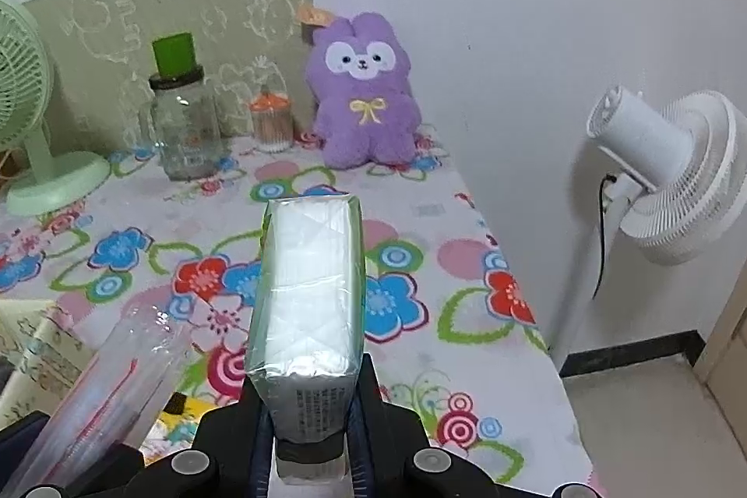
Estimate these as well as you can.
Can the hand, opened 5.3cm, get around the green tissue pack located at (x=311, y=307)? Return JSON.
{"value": true}
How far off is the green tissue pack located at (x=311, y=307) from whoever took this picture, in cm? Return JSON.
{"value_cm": 10.1}
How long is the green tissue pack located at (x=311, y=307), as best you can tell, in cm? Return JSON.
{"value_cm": 6.2}
